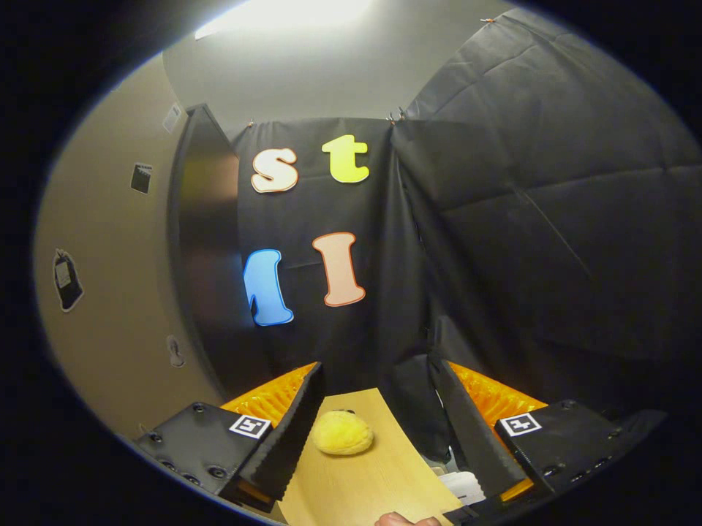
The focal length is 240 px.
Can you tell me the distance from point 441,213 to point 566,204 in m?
0.423

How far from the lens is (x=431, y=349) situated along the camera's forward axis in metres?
0.841

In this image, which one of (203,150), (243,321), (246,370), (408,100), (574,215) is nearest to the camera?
(574,215)

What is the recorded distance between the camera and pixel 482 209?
0.475 meters

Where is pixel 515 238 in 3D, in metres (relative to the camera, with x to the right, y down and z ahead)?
(0.337, -0.061, 0.391)

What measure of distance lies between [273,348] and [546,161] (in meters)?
1.014

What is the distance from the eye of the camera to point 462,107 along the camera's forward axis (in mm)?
442

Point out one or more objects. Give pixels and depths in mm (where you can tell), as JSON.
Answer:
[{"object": "wooden counter", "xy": [365, 489]}, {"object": "fuzzy yellow ball", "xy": [341, 432], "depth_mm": 439}]

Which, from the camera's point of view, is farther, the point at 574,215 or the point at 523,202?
the point at 523,202

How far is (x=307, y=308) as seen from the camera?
85.5 cm

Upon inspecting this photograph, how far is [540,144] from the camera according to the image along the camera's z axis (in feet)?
0.857

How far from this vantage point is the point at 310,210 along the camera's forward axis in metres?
0.877

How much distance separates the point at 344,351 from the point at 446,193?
76.3cm

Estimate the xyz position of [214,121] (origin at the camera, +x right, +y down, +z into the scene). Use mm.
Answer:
(-295, -327, 332)

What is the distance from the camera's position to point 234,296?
0.479 m

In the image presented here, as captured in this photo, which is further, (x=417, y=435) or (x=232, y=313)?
(x=417, y=435)

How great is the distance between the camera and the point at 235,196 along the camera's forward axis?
0.545 m

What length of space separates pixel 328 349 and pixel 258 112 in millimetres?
1253
